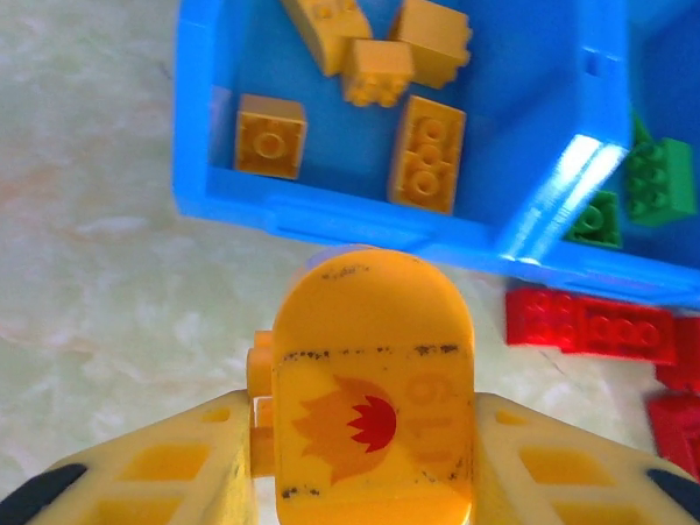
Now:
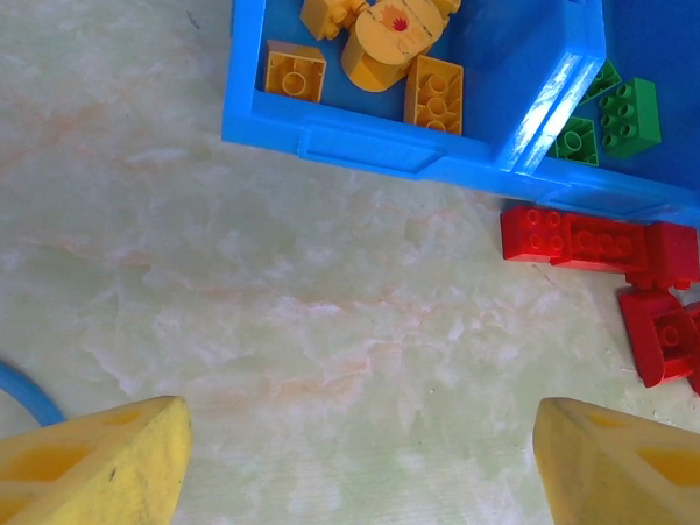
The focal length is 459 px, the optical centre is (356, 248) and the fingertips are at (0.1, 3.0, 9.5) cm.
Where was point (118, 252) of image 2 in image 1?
[57, 336]
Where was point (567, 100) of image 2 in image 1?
[582, 188]
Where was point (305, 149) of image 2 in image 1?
[274, 227]
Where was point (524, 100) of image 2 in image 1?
[532, 182]
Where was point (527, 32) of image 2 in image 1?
[538, 100]
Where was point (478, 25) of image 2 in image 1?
[486, 78]
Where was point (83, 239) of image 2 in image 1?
[18, 322]
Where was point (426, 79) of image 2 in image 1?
[420, 123]
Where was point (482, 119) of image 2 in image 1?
[485, 192]
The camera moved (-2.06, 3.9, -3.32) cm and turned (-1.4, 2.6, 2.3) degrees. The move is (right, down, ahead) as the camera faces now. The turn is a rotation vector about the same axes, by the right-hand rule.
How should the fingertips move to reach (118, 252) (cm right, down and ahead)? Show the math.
Same point in image 1: (57, 336)
Lens distortion: small
Corrected for the turn = (57, 336) rotated by (1.4, -2.6, -2.3) degrees = (32, 340)
Parallax in y = 340 - 252 = 88 px
Pixels from centre = 340 - 248 = 92 px
Depth = (focal length * move down - pixels from centre * move ahead) / parallax = (459 * 3.9 - 92 * (-3.32)) / 88 = (1790.1 - (-305.44)) / 88 = 2095.54 / 88 = 23.8 cm
Right of the camera = (x - centre x) * depth / focal length = (118 - 356) * 23.8 / 459 = -12.3 cm
Down from the camera = (y - centre y) * depth / focal length = (252 - 248) * 23.8 / 459 = 0.2 cm
From the fingertips = (right, down, depth) - fingertips = (-12.3, 0.2, 23.8) - (0.1, 3.0, 9.5) = (-12.4, -2.8, 14.3) cm
Is that point where the fingertips would close? no
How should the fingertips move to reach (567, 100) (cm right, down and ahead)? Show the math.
Same point in image 1: (582, 188)
Lens distortion: small
Corrected for the turn = (582, 188) rotated by (1.4, -2.6, -2.3) degrees = (555, 169)
Parallax in y = 169 - 100 = 69 px
Pixels from centre = 169 - 248 = -79 px
Depth = (focal length * move down - pixels from centre * move ahead) / parallax = (459 * 3.9 - (-79) * (-3.32)) / 69 = (1790.1 - 262.28) / 69 = 1527.82 / 69 = 22.1 cm
Right of the camera = (x - centre x) * depth / focal length = (567 - 356) * 22.1 / 459 = 10.2 cm
Down from the camera = (y - centre y) * depth / focal length = (100 - 248) * 22.1 / 459 = -7.1 cm
From the fingertips = (right, down, depth) - fingertips = (10.2, -7.1, 22.1) - (0.1, 3.0, 9.5) = (10.1, -10.1, 12.6) cm
Is that point where the fingertips would close? no
